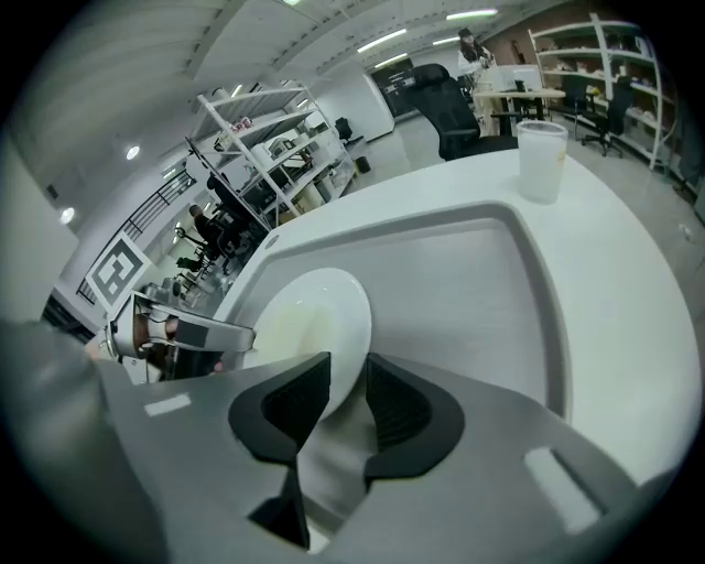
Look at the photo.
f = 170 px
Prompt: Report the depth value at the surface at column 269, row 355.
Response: 14.2 cm.

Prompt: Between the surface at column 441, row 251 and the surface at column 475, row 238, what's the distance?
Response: 2.8 cm.

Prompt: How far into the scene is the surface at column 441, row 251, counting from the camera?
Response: 11.3 cm.

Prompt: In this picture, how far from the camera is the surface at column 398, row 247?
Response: 13.9 cm.

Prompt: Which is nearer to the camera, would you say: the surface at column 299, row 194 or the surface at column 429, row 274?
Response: The surface at column 429, row 274.

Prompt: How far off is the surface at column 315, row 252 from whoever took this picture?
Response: 21.1 cm.

